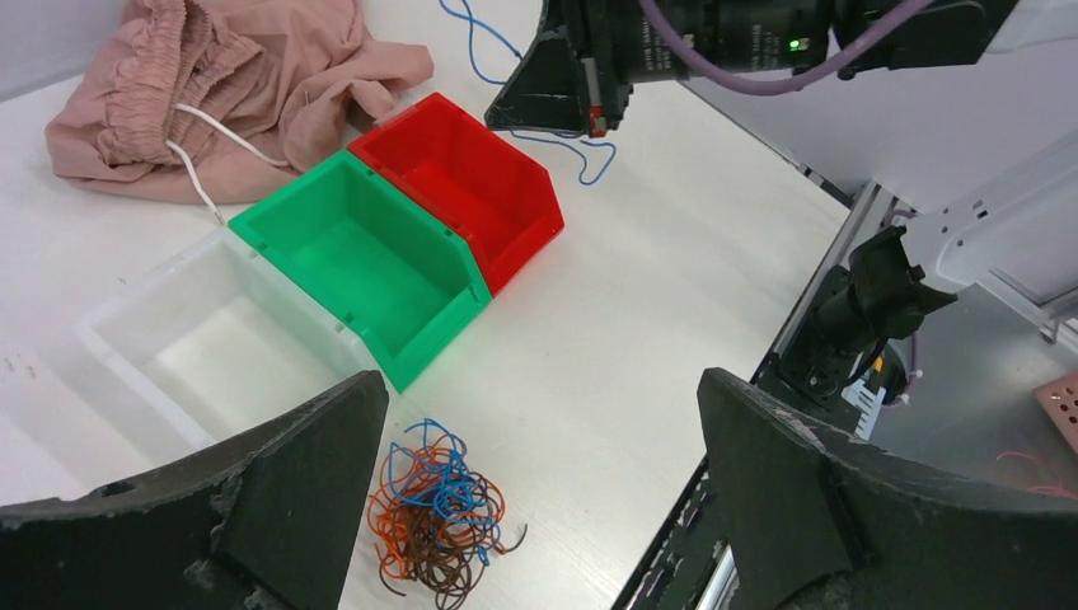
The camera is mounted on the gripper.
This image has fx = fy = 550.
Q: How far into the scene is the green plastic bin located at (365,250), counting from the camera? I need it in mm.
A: around 519 millimetres
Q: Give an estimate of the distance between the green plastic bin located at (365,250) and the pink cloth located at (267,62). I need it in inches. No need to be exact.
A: around 8 inches
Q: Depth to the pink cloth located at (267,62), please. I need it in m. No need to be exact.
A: around 0.54 metres
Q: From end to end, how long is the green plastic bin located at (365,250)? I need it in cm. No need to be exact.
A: around 18 centimetres
